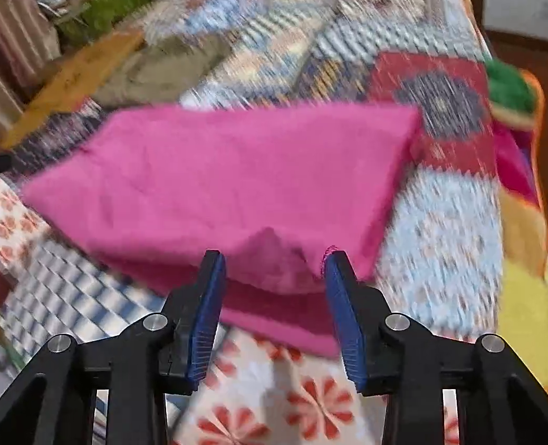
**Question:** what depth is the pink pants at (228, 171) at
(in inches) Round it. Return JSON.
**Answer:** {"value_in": 11}

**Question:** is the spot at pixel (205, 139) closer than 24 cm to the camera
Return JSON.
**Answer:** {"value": false}

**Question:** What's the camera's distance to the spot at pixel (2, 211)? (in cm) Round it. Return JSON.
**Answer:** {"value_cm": 37}

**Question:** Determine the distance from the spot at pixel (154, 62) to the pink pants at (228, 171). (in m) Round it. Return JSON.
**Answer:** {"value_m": 0.41}

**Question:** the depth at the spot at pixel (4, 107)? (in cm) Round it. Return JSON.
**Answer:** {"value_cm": 118}

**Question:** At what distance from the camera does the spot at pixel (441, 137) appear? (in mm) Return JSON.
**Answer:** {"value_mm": 313}

